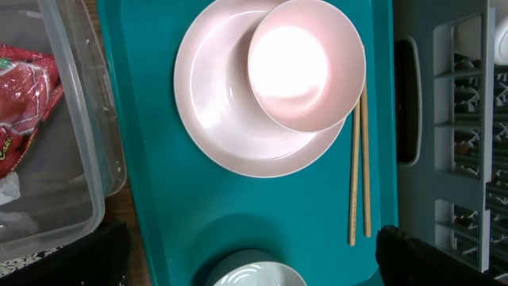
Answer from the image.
In this wrist-cam shot, is the white tissue @ (11, 178) on the left or the right side of the fingers?
I'd say left.
What's the along-axis gap between the gripper tips and the plate @ (262, 150)?
176mm from the fingertips.
How far forward of the tool tip is the white tissue @ (11, 178), along the tool axis?
109mm or so.
left/right distance from the fingertips to the plate @ (262, 150)
It's 9mm right.
